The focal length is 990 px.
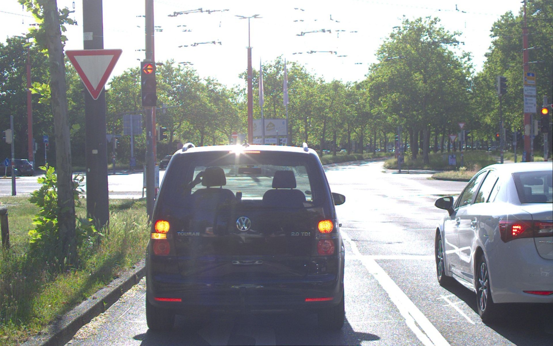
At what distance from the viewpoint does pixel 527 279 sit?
27.0 feet

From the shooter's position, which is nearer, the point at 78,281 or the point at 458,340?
the point at 458,340

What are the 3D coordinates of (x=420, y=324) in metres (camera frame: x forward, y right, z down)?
(8.81, 1.30, 1.37)

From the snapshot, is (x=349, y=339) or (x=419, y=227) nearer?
(x=349, y=339)

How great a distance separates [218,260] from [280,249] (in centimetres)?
51

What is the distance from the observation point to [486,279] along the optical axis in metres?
9.39

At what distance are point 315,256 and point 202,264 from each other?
92 cm

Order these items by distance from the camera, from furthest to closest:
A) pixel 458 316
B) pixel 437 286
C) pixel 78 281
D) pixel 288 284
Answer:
pixel 437 286, pixel 78 281, pixel 458 316, pixel 288 284

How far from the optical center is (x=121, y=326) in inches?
351

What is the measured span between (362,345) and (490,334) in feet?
4.23

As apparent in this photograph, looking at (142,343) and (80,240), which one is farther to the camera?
(80,240)

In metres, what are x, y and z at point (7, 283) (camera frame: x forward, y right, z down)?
(9.57, -2.59, 1.09)

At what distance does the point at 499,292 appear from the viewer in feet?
28.3

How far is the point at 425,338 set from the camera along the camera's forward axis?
8.29 meters

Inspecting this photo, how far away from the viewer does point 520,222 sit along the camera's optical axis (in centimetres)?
836

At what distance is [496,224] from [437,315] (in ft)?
3.92

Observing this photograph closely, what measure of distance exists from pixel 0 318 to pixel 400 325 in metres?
3.49

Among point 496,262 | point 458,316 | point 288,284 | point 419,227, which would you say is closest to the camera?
point 288,284

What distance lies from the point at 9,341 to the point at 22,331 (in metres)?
0.28

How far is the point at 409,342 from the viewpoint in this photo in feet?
27.0

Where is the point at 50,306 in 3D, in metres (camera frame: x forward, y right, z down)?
(8.74, -1.99, 1.20)

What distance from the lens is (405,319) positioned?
9.31 metres

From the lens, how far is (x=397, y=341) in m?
8.21
